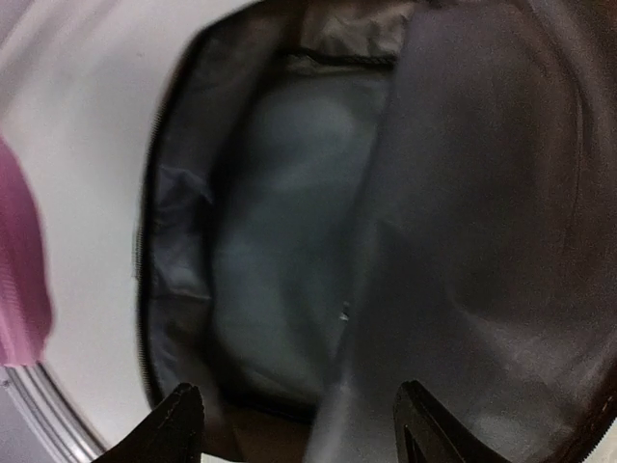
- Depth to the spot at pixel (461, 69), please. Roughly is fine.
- 16 centimeters
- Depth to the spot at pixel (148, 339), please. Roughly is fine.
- 20 centimeters
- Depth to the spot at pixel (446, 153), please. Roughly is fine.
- 16 centimeters
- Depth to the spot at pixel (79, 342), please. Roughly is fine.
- 27 centimeters
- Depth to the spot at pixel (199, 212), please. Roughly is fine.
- 22 centimeters
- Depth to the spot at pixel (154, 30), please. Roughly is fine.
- 27 centimeters
